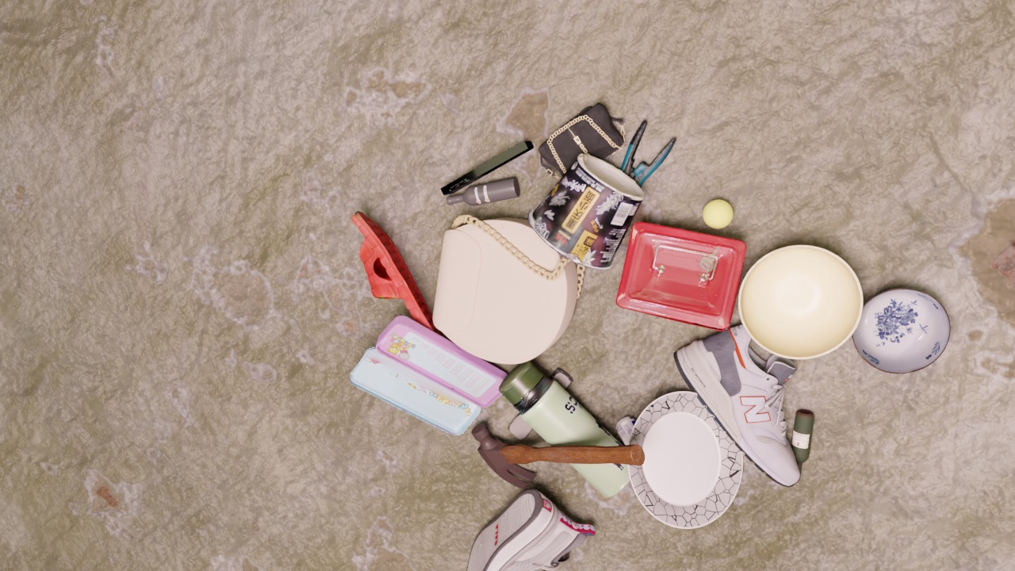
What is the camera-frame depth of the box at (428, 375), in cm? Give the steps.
Edges: (378, 337), (493, 402)
Real size parallel to the image plane ≈ 20.5 cm
Size in the image = sqrt((493 - 378)^2 + (402 - 337)^2) = 132 px
Focal length ≈ 730 px
Distance from the camera = focal length * real size / size in the image = 730 * 20.5 / 132 = 113.4 cm
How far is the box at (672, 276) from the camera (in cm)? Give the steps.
Edges: (624, 262), (738, 287)
Real size parallel to the image plane ≈ 16.2 cm
Size in the image = sqrt((738 - 624)^2 + (287 - 262)^2) = 117 px
Distance from the camera = focal length * real size / size in the image = 730 * 16.2 / 117 = 101.1 cm
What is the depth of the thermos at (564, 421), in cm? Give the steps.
Edges: (516, 365), (617, 494)
Real size parallel to the image plane ≈ 24.4 cm
Size in the image = sqrt((617 - 516)^2 + (494 - 365)^2) = 164 px
Distance from the camera = focal length * real size / size in the image = 730 * 24.4 / 164 = 108.6 cm
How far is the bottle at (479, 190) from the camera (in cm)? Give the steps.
Edges: (446, 201), (519, 186)
Real size parallel to the image plane ≈ 11.2 cm
Size in the image = sqrt((519 - 446)^2 + (201 - 186)^2) = 75 px
Distance from the camera = focal length * real size / size in the image = 730 * 11.2 / 75 = 109.0 cm
